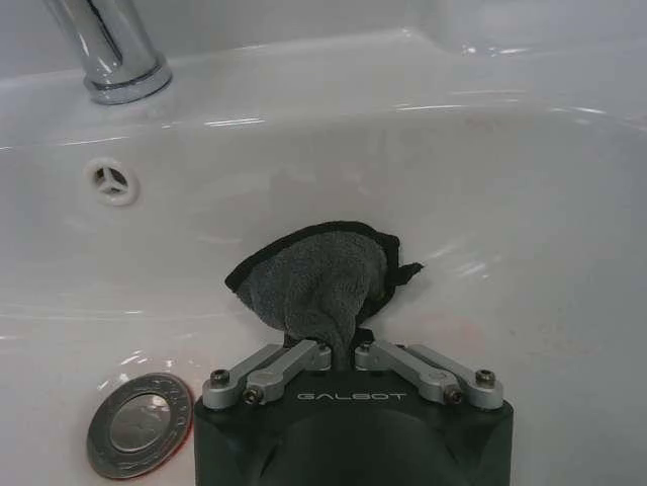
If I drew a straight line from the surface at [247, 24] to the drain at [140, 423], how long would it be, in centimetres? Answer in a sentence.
The surface at [247, 24] and the drain at [140, 423] sit about 24.1 centimetres from each other.

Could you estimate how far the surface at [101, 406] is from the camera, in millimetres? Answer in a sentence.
From the viewpoint of this photo, the surface at [101, 406] is 231 millimetres away.

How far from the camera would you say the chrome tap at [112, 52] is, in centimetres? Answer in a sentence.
The camera sees the chrome tap at [112, 52] at a depth of 21.6 centimetres.

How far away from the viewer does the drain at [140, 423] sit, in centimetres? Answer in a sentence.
The distance from the camera to the drain at [140, 423] is 21.6 centimetres.

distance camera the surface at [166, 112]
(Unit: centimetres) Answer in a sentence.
The distance between the lens and the surface at [166, 112] is 22.1 centimetres.

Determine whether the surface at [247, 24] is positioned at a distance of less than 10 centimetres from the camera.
no

